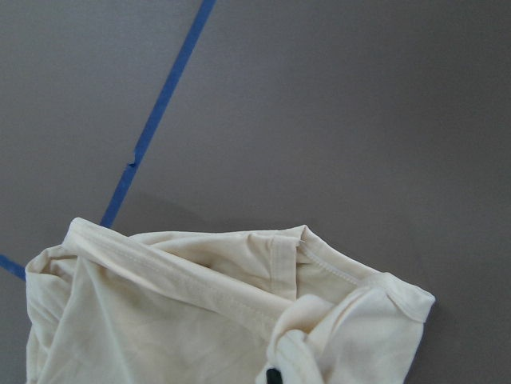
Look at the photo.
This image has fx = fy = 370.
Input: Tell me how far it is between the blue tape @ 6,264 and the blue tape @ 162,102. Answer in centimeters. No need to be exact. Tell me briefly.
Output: About 20 cm apart.
